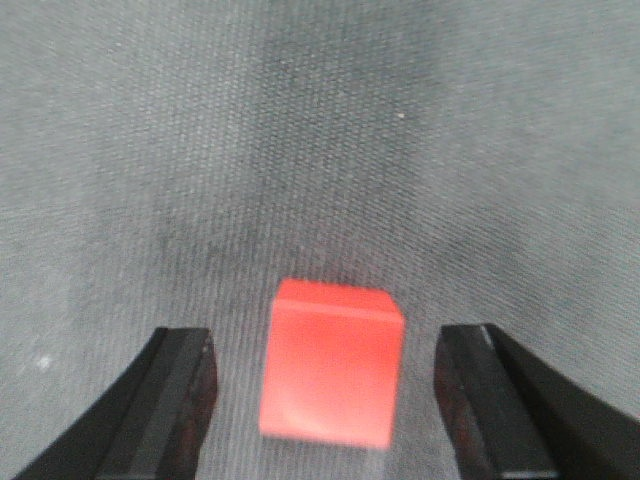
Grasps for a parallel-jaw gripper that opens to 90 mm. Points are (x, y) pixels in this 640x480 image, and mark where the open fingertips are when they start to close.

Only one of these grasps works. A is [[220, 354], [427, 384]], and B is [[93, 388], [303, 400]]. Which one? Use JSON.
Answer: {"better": "A", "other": "finger_hits_object"}

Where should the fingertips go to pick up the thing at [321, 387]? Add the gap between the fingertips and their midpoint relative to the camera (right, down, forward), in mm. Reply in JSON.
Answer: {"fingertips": [[237, 329], [419, 352]], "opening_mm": 57, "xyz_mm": [3, 37, 154]}

